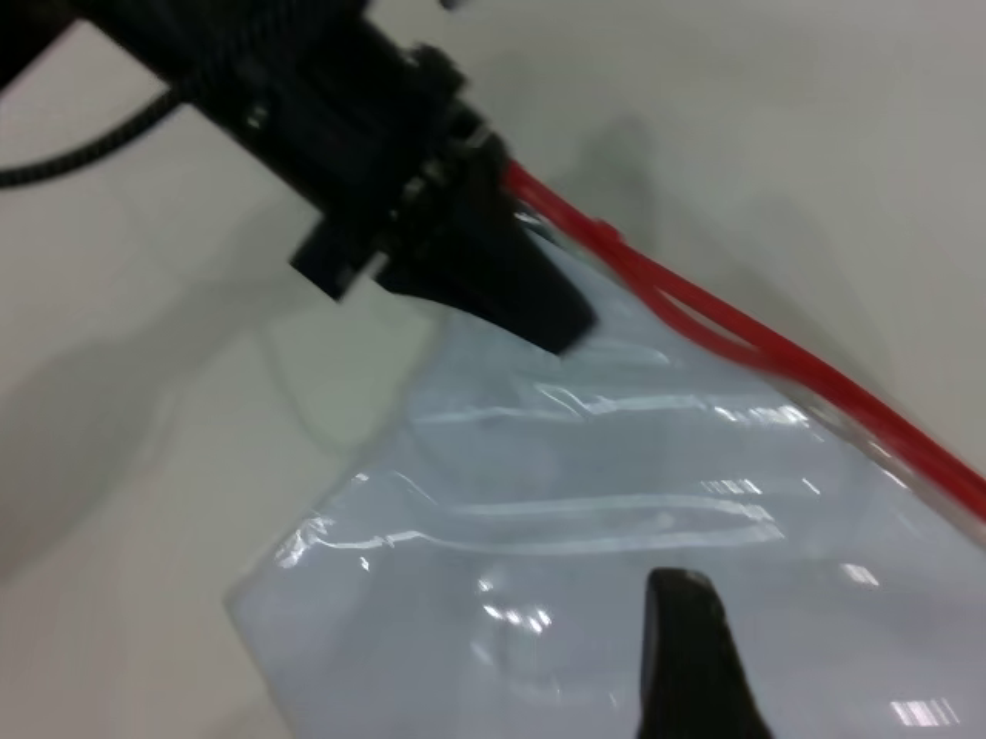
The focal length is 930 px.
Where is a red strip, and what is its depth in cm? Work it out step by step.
Location: (764, 350)
Edge pixels: (736, 360), (760, 324)
Size in the image = sqrt((760 - 736)^2 + (360 - 324)^2) = 43 px
Actual size ≈ 1.5 cm
Distance = focal length * actual size / size in the image = 930 * 1.5 / 43 = 32.4 cm
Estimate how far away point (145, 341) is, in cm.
47.4
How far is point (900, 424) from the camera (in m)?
0.303
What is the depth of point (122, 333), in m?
0.484
